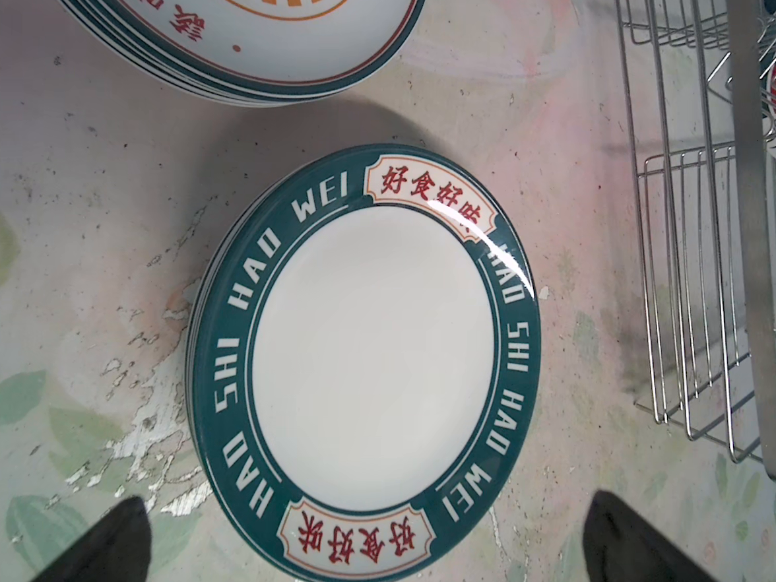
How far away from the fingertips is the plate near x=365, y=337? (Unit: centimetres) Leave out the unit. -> 15.4
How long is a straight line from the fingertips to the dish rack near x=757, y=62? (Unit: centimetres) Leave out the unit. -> 32.7
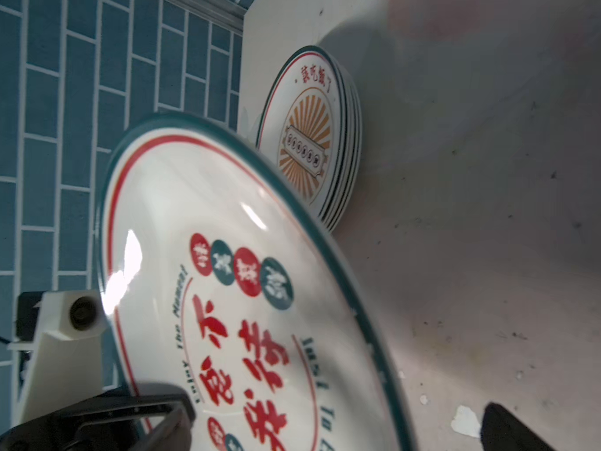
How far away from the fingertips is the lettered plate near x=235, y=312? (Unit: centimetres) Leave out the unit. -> 5.7
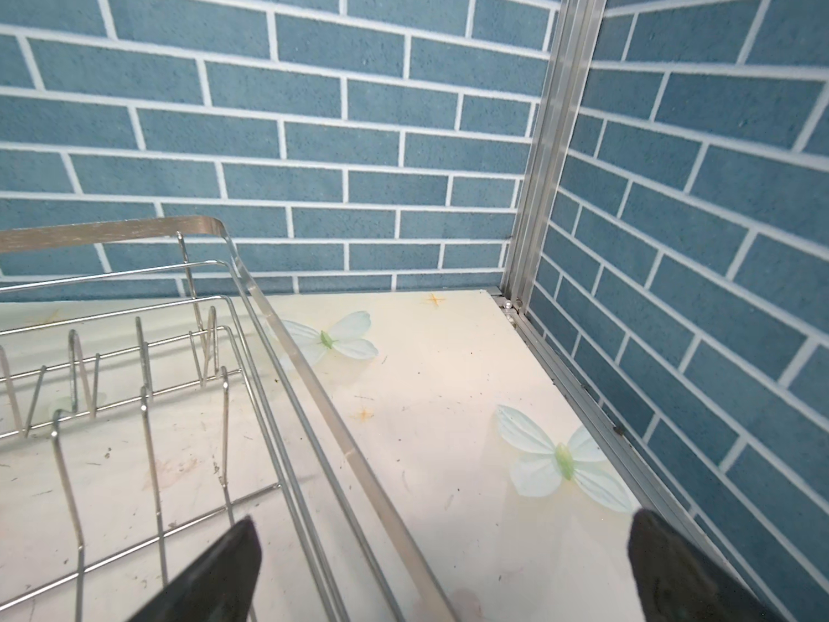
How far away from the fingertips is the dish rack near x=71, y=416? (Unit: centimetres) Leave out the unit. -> 31.5
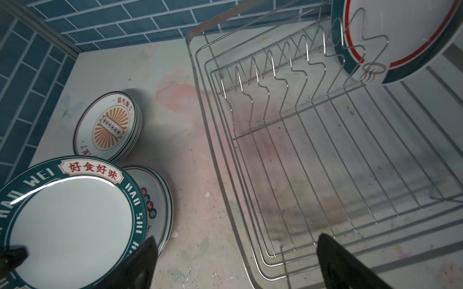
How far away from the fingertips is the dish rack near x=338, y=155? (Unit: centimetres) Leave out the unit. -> 27.2
